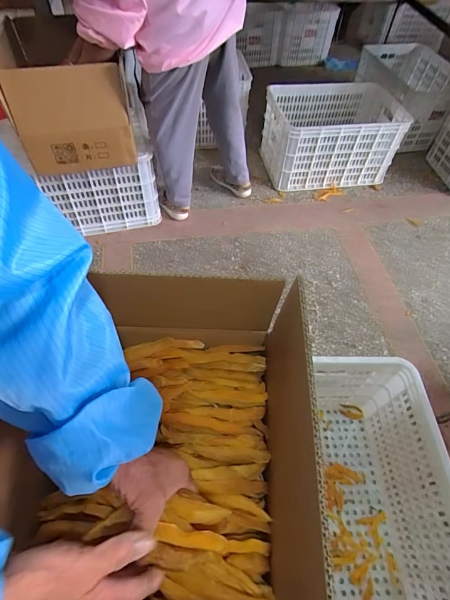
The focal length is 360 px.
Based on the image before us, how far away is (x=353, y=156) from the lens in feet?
4.81

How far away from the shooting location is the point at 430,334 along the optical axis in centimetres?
115.3

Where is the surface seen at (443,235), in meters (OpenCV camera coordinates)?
(0.867, -0.257, 1.418)

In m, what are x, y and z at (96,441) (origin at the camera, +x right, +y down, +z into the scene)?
(-0.104, 0.115, 0.290)

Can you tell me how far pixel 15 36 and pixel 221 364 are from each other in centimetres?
112.2

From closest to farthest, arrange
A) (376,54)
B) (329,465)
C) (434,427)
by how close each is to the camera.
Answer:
(434,427)
(329,465)
(376,54)

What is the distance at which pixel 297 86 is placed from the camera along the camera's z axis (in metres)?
1.52

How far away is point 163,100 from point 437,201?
119.0 centimetres

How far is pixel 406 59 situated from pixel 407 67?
0.04 m

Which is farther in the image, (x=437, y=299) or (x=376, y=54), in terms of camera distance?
(x=376, y=54)

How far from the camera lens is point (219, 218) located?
1.38m

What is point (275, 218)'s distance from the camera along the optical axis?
1.43m

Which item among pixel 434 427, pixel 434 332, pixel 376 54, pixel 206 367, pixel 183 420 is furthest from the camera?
pixel 376 54

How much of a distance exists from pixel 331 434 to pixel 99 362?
31.44 inches

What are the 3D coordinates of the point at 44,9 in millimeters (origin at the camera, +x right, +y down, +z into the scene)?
(-519, -839, 1030)

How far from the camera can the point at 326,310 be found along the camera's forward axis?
119.2 cm

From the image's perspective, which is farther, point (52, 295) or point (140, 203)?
point (140, 203)

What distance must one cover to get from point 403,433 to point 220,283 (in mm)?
599

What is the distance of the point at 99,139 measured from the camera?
3.323ft

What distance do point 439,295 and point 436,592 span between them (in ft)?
2.90

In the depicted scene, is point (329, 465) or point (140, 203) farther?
point (140, 203)

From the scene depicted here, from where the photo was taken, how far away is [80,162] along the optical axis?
1048 mm

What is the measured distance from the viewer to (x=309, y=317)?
1169 mm
